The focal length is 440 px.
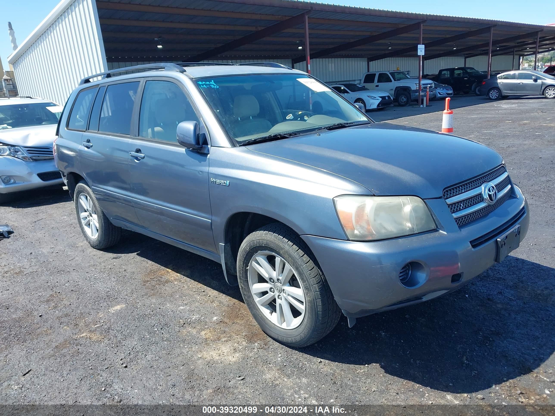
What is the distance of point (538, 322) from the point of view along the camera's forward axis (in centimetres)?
306

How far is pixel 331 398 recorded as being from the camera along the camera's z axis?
8.14 ft

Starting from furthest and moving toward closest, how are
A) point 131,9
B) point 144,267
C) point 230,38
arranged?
1. point 230,38
2. point 131,9
3. point 144,267

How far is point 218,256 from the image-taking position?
3369 mm

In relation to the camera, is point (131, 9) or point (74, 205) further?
point (131, 9)

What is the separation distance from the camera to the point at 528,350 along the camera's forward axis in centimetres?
277

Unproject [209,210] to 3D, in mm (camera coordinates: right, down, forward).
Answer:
(-506, 17, 3230)

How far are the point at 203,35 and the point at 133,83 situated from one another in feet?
55.1

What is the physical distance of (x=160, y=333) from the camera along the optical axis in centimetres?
325

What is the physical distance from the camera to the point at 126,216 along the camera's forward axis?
4.29 m

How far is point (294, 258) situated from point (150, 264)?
2397mm

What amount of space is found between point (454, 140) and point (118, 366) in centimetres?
292

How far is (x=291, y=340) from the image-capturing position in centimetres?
290

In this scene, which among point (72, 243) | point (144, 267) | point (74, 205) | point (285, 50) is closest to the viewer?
point (144, 267)

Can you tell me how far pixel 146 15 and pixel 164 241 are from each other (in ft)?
44.6

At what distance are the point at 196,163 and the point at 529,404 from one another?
2574 mm

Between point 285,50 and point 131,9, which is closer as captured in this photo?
point 131,9

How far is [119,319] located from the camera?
3498 mm

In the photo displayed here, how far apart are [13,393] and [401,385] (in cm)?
236

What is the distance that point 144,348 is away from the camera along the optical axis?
10.1 ft

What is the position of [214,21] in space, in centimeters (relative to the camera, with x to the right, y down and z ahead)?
(-249, -730, 1711)

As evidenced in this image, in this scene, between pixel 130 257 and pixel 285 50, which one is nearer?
pixel 130 257

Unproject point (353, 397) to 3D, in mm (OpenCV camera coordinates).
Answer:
(433, 1075, 2475)
